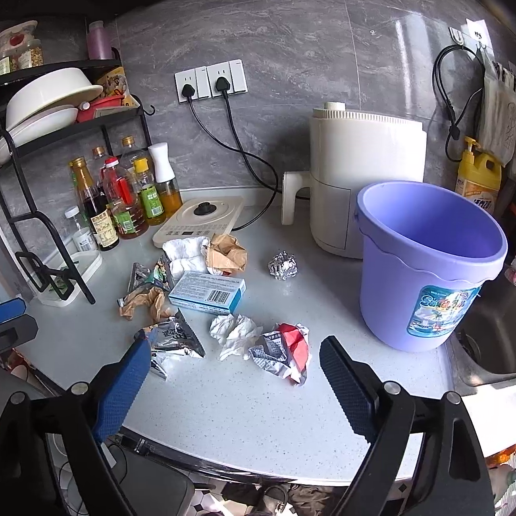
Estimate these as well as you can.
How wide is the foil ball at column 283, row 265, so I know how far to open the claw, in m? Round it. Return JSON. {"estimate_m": 0.05}
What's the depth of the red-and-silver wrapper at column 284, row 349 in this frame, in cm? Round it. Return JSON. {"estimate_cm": 25}
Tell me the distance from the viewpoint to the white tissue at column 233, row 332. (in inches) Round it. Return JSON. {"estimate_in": 12}
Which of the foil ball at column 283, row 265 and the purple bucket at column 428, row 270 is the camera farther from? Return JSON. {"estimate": "foil ball"}
